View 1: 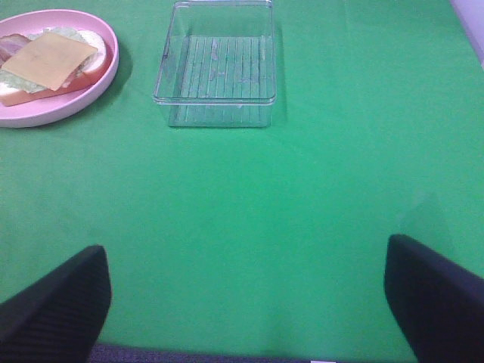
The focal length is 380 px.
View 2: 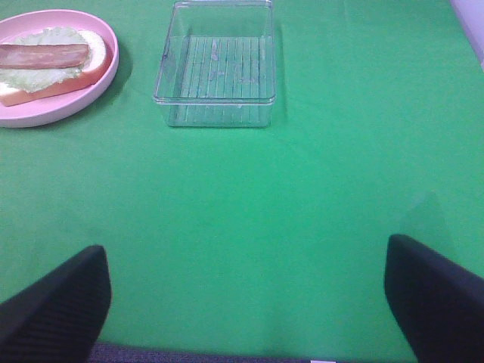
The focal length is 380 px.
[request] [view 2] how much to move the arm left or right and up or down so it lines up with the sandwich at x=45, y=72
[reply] left: 9.0 inches; up: 0.6 inches
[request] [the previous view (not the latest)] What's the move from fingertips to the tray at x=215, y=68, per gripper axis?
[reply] left: 1.0 inches; up: 0.7 inches; forward: 16.3 inches
